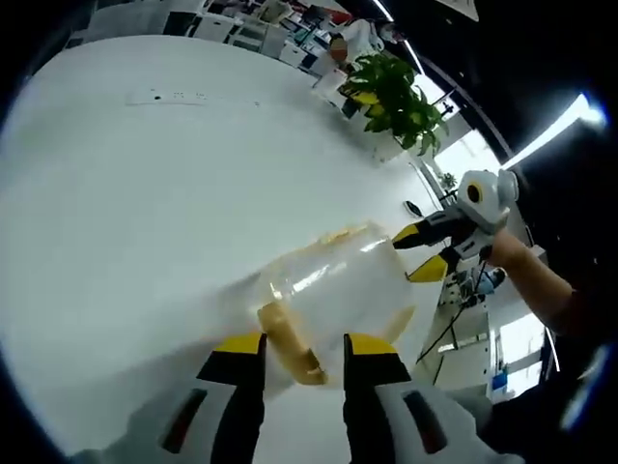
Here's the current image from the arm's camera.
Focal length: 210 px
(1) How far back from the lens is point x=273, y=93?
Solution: 43.3 cm
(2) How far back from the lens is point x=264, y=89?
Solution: 41.4 cm
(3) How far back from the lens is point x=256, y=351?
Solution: 8.6 cm
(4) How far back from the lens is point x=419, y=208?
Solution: 76.4 cm
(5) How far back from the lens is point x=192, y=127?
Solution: 22.4 cm
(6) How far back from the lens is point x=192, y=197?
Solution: 18.7 cm
